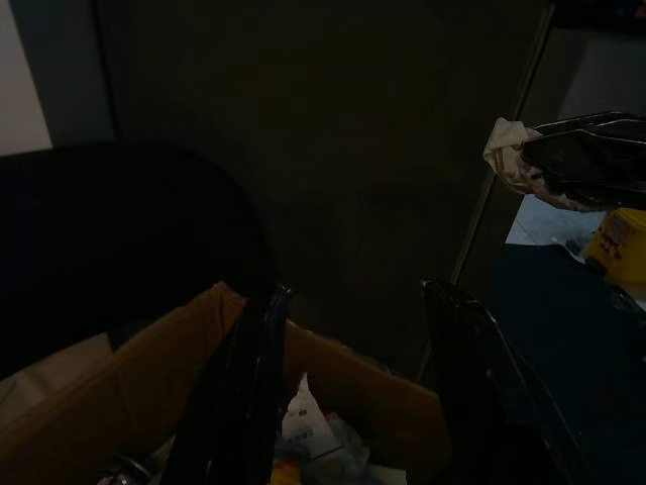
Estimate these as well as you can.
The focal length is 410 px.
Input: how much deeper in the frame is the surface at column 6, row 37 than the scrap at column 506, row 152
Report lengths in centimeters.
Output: 16.6 centimetres.
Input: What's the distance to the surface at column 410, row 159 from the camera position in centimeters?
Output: 52.3 centimetres.
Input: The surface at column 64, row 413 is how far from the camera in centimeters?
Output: 31.1 centimetres.
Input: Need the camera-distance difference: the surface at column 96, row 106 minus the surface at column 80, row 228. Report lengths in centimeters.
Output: 8.3 centimetres.
